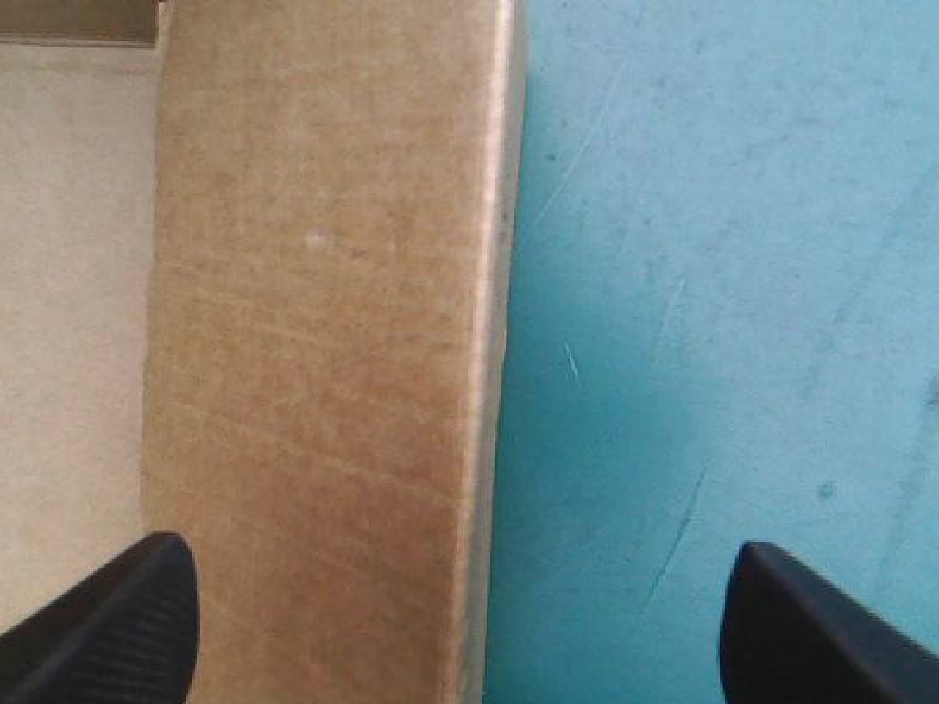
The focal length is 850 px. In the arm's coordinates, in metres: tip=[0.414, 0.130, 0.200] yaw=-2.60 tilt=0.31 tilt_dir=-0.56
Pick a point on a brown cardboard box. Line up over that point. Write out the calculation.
Brown cardboard box: at (321, 337)
Going straight down, the gripper lands at: (470, 573)
Gap right in the picture ≈ -0.030 m
Gap up in the picture ≈ 0.036 m
Picture right, in the arm's axes = (cos(yaw), sin(yaw)) = (cos(-2.60), sin(-2.60)) = (-0.857, -0.516)
Picture up, in the arm's axes = (-sin(yaw), cos(yaw)) = (0.516, -0.857)
Move = gap right × picture right + gap up × picture up = -0.030 × (-0.857, -0.516) + 0.036 × (0.516, -0.857) = (0.044, -0.015) m
Target = tip + move = (0.414, 0.130) + (0.044, -0.015) = (0.458, 0.115) m
Length of the move = √(0.044² + (-0.015)²) = 0.046 m
Lined up already (within 0.02 m)? 0.046 ≥ 0.02, so no
